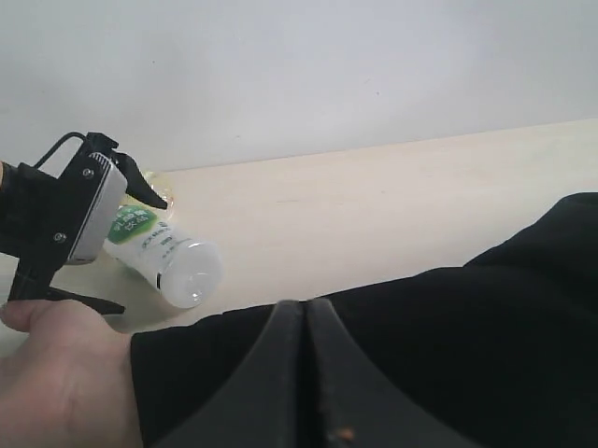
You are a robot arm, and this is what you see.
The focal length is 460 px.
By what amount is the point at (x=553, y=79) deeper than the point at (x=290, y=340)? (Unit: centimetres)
53.9 cm.
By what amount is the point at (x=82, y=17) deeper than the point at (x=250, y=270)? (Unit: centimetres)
11.5 cm.
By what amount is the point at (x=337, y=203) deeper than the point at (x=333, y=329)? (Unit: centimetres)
46.9 cm.
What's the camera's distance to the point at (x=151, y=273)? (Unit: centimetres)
38.6 cm.
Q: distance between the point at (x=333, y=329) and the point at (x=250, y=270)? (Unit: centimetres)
37.9 cm.
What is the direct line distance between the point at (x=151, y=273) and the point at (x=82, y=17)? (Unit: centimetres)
38.6 cm.
